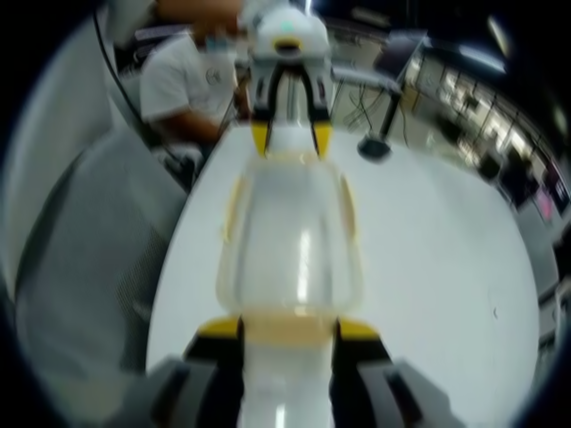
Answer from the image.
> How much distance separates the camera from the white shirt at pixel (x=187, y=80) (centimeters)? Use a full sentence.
Along the camera's viewing axis, the white shirt at pixel (x=187, y=80) is 44.0 cm out.
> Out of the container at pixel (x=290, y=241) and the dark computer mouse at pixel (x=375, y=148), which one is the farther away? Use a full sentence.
Comparing how far the container at pixel (x=290, y=241) and the dark computer mouse at pixel (x=375, y=148) are from the camera, the farther is the dark computer mouse.
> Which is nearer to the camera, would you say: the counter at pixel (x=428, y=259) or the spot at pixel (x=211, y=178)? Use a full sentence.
Of the counter at pixel (x=428, y=259) and the spot at pixel (x=211, y=178), the shallower in depth is the counter at pixel (x=428, y=259).
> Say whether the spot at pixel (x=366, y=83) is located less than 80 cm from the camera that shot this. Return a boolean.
true
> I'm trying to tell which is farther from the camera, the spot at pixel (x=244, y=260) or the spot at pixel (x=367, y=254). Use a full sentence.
Seen from the camera, of the spot at pixel (x=244, y=260) and the spot at pixel (x=367, y=254) the further one is the spot at pixel (x=367, y=254).
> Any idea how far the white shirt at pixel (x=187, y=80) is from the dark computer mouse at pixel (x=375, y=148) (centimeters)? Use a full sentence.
The 3D distance between the white shirt at pixel (x=187, y=80) and the dark computer mouse at pixel (x=375, y=148) comes to 64.7 cm.
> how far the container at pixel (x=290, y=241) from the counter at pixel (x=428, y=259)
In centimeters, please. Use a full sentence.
Measured in 3D, the distance from the container at pixel (x=290, y=241) to the counter at pixel (x=428, y=259) is 22.6 cm.
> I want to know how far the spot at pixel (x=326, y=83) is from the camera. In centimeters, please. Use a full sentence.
Along the camera's viewing axis, the spot at pixel (x=326, y=83) is 16.2 cm out.
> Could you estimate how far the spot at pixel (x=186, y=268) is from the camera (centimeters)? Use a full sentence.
From where the picture was taken, the spot at pixel (x=186, y=268) is about 21.1 cm away.
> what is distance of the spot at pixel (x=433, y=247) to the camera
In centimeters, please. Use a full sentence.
From the viewpoint of this photo, the spot at pixel (x=433, y=247) is 24.5 cm away.
